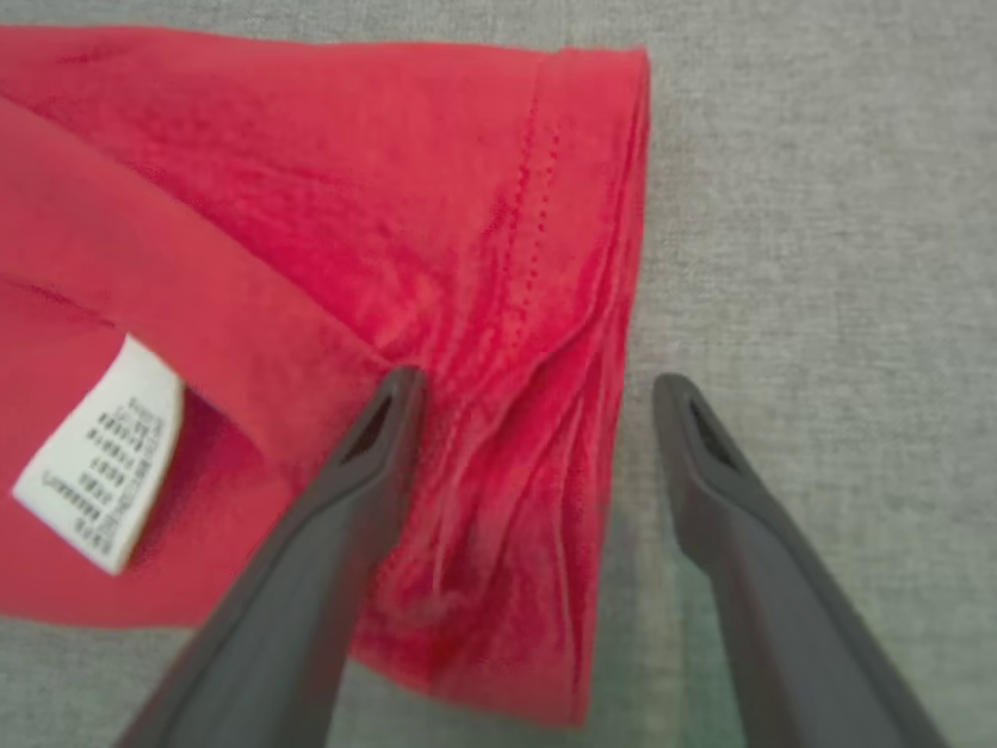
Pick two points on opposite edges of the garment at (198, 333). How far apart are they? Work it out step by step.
Actual size ~ 11.3 cm
Opposite edges: (180, 624), (217, 37)
Size in the image = sqrt((217 - 180)**2 + (624 - 37)**2) = 588 px
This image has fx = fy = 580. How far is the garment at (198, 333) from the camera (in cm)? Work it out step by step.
Distance = focal length * actual size / size in the image = 580 * 11.3 / 588 = 11.1 cm
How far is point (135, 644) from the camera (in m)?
0.100
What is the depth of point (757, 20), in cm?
12.3
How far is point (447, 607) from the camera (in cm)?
9.3
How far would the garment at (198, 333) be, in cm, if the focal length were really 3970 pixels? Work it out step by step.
Distance = focal length * actual size / size in the image = 3970 * 11.3 / 588 = 76.3 cm
